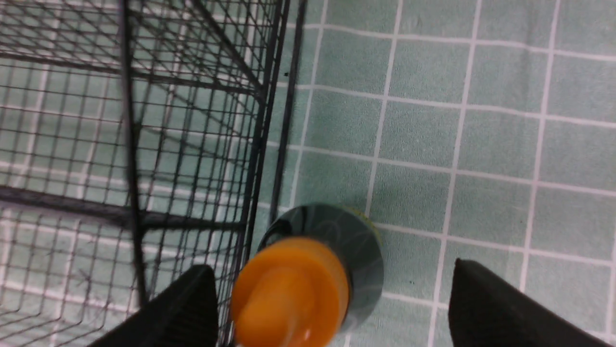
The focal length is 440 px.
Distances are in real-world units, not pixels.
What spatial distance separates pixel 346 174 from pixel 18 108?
0.805 ft

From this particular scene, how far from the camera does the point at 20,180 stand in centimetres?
31.7

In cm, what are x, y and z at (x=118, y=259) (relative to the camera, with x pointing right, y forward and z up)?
(-13.1, 30.4, -5.7)

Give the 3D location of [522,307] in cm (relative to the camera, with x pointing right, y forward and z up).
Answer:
(4.0, 8.2, -2.4)

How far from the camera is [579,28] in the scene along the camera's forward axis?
279 millimetres

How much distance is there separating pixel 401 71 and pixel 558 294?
0.17 metres

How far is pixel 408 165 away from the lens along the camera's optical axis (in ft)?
0.94

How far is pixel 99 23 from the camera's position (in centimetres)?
31.3

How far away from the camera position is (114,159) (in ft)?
1.01

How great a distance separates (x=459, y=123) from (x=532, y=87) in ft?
0.16

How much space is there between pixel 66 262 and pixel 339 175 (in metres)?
0.20

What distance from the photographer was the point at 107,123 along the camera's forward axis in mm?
312

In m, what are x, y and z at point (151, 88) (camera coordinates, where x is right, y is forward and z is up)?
(-0.110, 0.310, 0.063)

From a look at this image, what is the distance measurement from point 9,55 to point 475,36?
0.33 m

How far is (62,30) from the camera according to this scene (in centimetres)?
32.0

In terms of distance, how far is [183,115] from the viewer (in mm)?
305

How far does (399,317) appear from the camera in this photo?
28.1cm

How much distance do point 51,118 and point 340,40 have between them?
21.5 centimetres
